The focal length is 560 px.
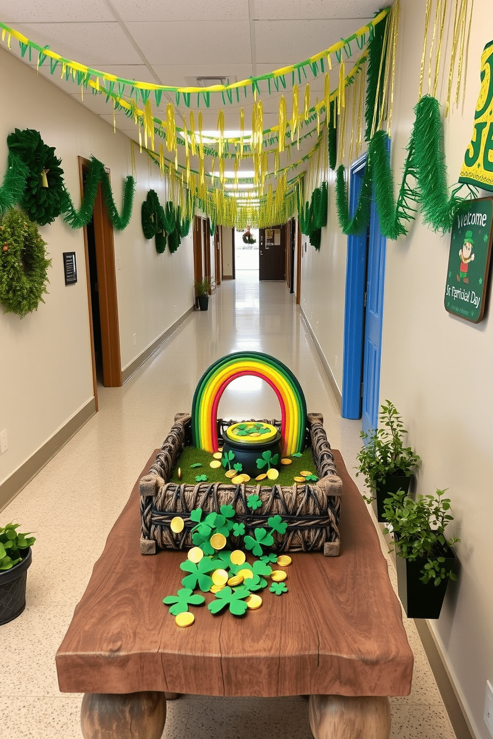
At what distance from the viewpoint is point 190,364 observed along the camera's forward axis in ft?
23.0

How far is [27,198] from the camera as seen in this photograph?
3484 millimetres

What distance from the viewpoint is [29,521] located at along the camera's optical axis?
3135 millimetres

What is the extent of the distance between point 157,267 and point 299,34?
16.5 ft

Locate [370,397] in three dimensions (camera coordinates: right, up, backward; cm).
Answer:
(94, -21, -422)

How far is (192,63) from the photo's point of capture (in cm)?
367

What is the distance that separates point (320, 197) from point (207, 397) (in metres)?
4.69

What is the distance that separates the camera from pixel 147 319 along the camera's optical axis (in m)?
7.32

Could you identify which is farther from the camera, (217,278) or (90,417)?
(217,278)

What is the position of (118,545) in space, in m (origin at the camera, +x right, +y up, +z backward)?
(-0.35, -0.48, -1.52)

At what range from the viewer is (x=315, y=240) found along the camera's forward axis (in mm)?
6980

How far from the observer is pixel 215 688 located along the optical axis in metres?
1.16

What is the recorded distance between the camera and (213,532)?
4.73ft

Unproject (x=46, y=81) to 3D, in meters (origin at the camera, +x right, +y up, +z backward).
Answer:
(-1.40, 2.01, -3.89)

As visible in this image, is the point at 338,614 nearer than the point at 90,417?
Yes

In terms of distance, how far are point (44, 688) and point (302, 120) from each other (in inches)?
115

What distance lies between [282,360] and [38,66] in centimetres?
451

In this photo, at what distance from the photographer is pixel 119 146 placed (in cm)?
584

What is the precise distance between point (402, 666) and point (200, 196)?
477cm

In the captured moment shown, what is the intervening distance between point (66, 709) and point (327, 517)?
1.25 metres

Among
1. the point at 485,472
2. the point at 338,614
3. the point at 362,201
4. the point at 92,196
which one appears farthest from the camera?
the point at 92,196

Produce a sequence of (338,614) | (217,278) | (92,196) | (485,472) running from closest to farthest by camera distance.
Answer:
1. (338,614)
2. (485,472)
3. (92,196)
4. (217,278)

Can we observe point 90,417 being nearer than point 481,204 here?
No
